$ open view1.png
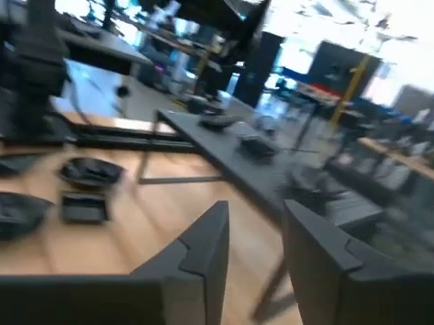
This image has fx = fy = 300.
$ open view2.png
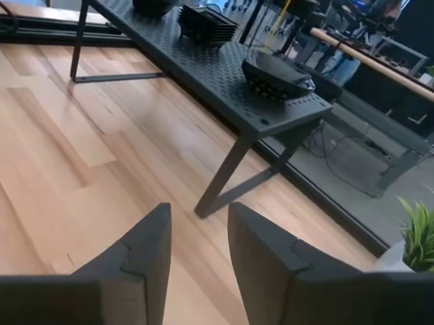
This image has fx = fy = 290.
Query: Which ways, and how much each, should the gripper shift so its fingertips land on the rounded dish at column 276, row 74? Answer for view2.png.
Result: 10.8 cm right; 3.5 cm up; 26.0 cm forward
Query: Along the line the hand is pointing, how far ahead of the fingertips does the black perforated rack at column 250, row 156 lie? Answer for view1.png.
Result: 32.2 cm
